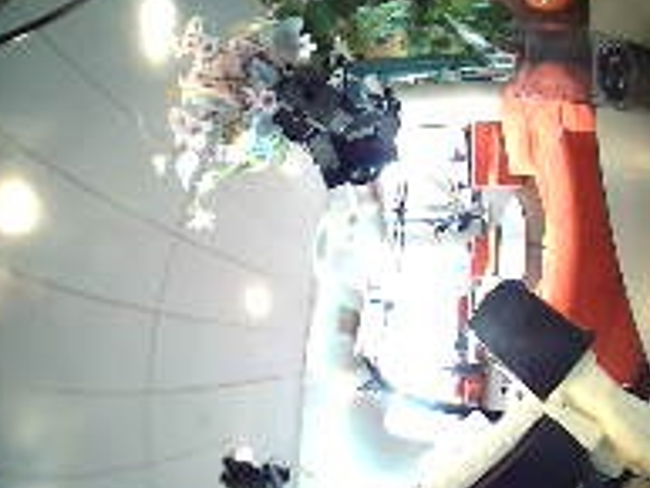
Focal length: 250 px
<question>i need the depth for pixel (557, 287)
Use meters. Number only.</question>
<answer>0.738</answer>
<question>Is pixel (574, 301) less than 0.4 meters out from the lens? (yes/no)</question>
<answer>No</answer>
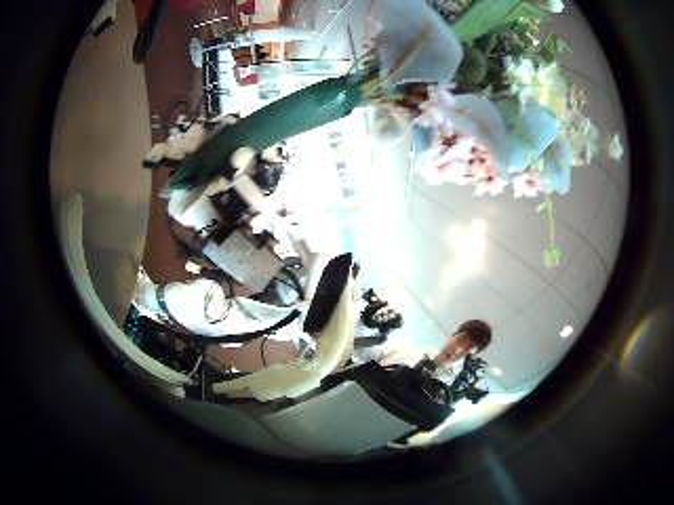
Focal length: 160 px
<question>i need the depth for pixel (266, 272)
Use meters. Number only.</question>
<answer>0.135</answer>
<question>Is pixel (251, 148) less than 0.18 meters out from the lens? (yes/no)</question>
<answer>Yes</answer>
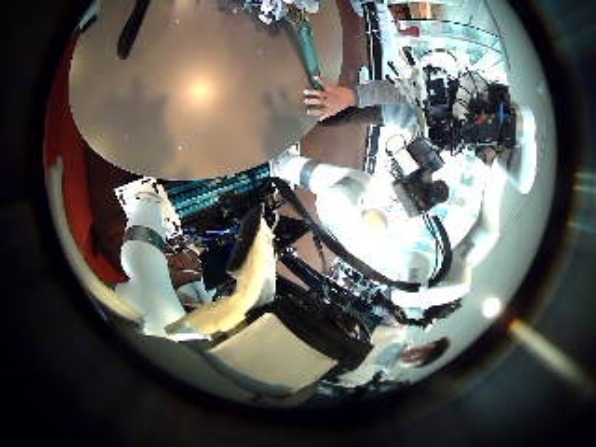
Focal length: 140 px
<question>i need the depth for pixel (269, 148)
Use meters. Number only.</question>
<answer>0.373</answer>
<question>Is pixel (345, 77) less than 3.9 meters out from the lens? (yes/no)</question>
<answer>Yes</answer>
